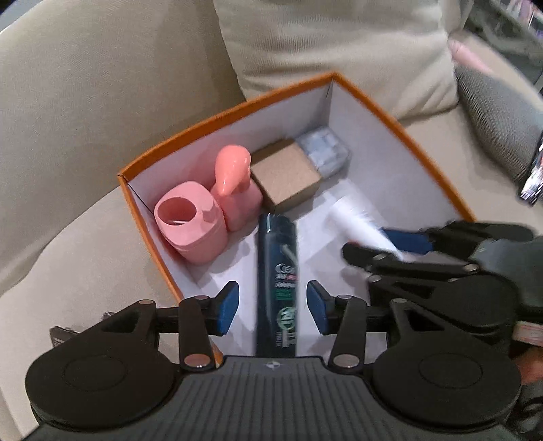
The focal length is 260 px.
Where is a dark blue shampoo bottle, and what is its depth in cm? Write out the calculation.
Pixel: (277, 251)
Edge pixels: (257, 285), (297, 285)
Span in pixels = 297 − 257 = 40 px
Actual span ≈ 3.3 cm
Depth = focal length × actual span / span in pixels = 260 × 3.3 / 40 = 21.4 cm
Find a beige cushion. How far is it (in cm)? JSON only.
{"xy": [339, 44], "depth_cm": 23.5}
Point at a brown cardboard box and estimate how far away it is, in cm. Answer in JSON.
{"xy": [287, 176], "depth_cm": 23.4}
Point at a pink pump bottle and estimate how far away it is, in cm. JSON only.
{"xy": [234, 183], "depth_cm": 18.3}
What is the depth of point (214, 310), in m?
0.094
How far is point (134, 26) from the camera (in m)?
0.192
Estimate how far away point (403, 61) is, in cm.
26.7
